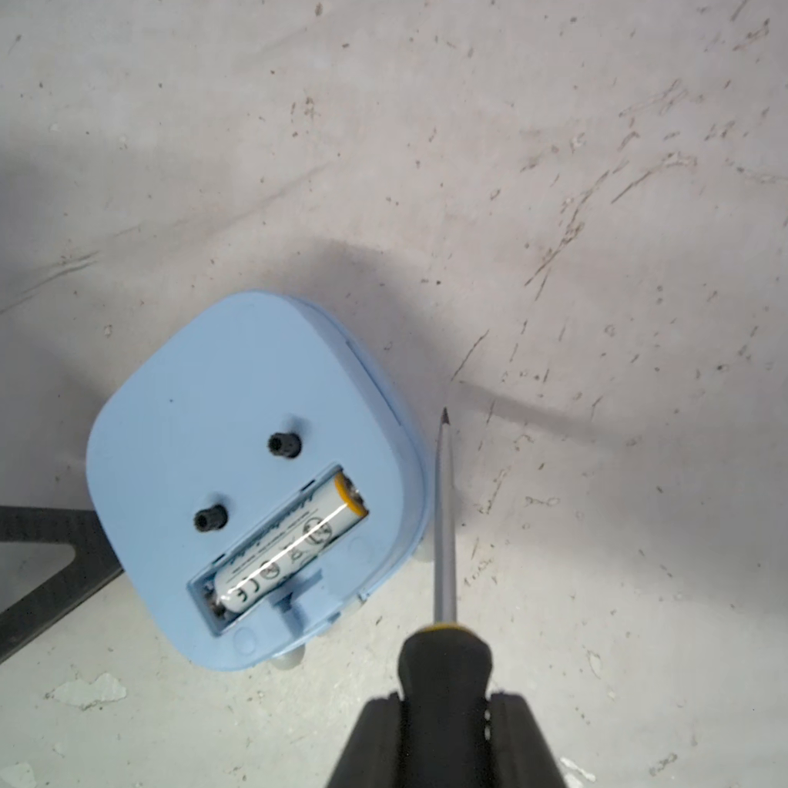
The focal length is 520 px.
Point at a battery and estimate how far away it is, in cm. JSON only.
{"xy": [328, 512], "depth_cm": 14.2}
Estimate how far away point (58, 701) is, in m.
0.20
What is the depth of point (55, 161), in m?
0.21
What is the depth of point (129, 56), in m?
0.20
